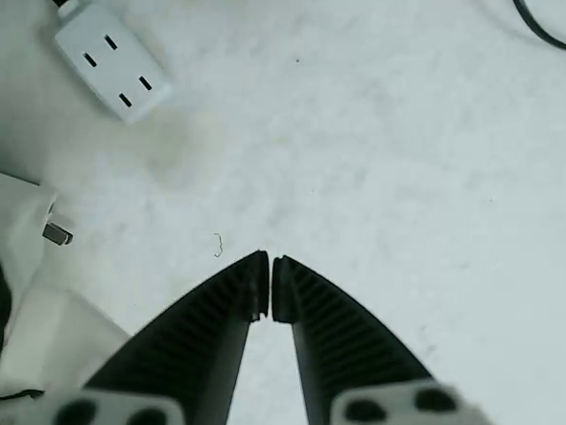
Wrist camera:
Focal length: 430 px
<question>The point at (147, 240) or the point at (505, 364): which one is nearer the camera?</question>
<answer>the point at (147, 240)</answer>
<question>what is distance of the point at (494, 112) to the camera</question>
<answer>~9.8 inches</answer>
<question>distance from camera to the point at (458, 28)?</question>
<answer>~9.1 inches</answer>
